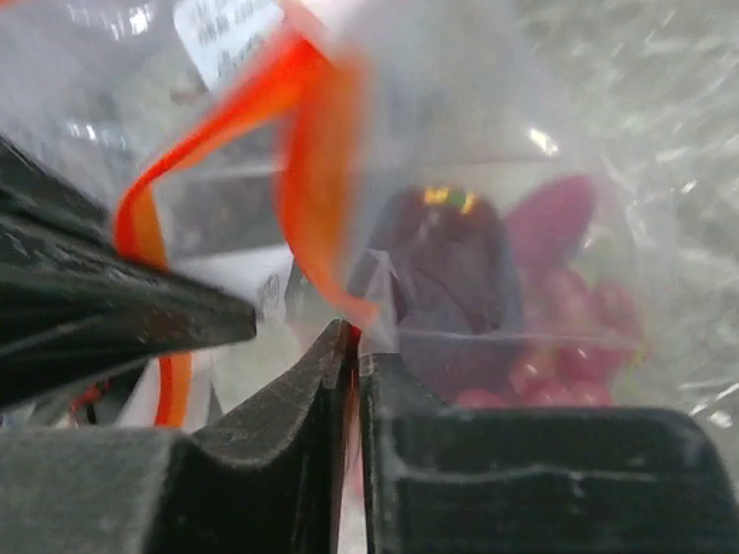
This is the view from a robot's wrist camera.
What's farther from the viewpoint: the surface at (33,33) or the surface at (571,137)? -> The surface at (571,137) is more distant.
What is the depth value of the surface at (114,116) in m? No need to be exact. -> Depth: 0.31 metres.
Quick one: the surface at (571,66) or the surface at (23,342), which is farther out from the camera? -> the surface at (571,66)
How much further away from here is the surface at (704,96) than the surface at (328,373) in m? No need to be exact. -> 0.22 metres, approximately.
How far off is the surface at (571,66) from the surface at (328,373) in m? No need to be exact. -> About 0.34 metres, straight-line.
